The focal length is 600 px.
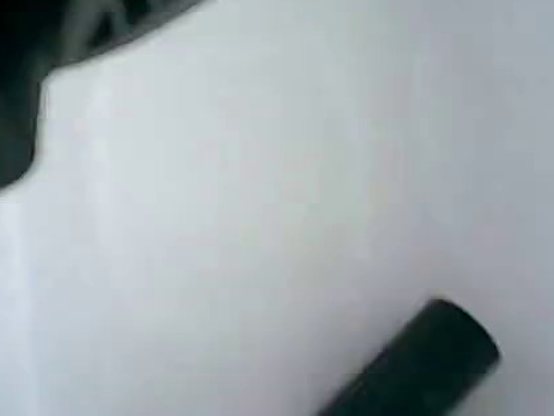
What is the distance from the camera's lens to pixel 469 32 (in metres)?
0.250

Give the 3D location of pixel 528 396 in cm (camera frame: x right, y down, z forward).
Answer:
(10.5, 8.0, 26.0)

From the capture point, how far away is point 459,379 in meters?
0.245

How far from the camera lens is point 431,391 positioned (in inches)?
9.66

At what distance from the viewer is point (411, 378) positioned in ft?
0.808

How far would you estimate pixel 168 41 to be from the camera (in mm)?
250

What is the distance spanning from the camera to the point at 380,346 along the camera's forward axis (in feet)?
0.850

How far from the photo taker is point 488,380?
0.260 m

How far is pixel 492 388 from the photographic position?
0.260 metres

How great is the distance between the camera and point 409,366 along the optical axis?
24.7cm
